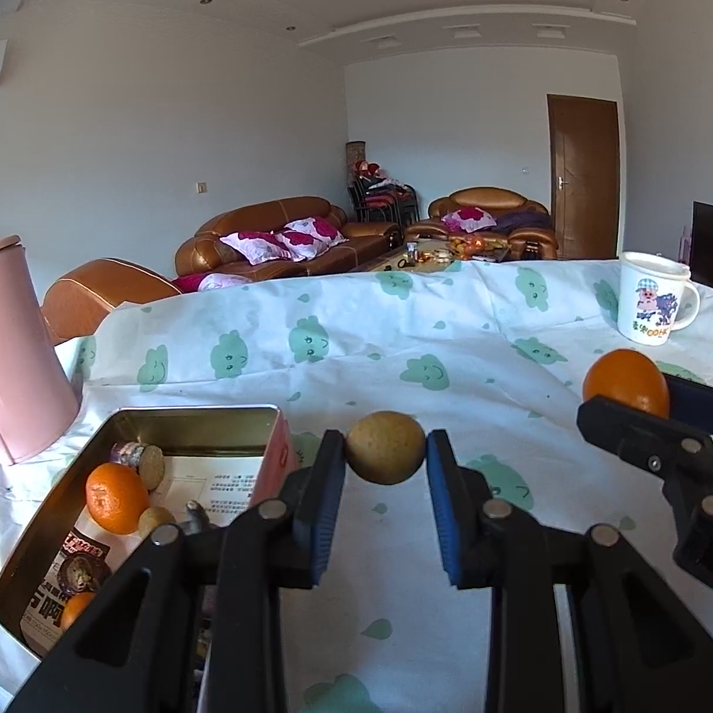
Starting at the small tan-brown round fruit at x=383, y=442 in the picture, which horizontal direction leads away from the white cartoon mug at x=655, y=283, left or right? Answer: Left.
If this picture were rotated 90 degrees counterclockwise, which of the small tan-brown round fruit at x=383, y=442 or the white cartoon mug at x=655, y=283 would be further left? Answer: The white cartoon mug.
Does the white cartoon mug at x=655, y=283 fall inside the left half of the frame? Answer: No.
